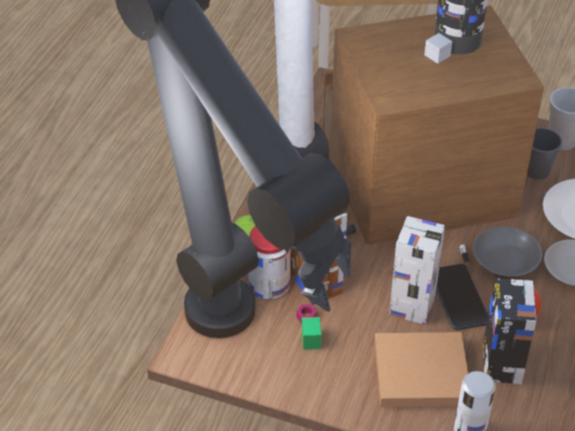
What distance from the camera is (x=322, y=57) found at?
3.572 metres

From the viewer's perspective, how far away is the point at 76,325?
3.168m

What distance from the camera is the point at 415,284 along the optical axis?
2147 millimetres

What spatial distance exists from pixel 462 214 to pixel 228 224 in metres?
0.528

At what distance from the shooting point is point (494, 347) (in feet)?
6.743

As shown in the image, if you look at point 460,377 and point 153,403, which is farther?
point 153,403

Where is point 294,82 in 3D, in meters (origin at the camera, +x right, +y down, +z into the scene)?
(0.012, -0.239, 2.185)

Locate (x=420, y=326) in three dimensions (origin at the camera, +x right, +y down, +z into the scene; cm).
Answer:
(24.1, 20.1, 221.0)

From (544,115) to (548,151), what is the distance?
1.399 metres

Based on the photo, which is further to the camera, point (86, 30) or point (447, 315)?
point (86, 30)

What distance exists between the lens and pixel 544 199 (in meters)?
2.416

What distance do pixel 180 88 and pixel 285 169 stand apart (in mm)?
283

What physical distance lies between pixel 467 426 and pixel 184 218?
160.1cm

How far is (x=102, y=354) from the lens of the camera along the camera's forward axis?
310.1 centimetres

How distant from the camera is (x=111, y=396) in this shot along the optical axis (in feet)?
9.869

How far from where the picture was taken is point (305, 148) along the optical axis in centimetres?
228.3

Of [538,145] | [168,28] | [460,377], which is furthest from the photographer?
[538,145]
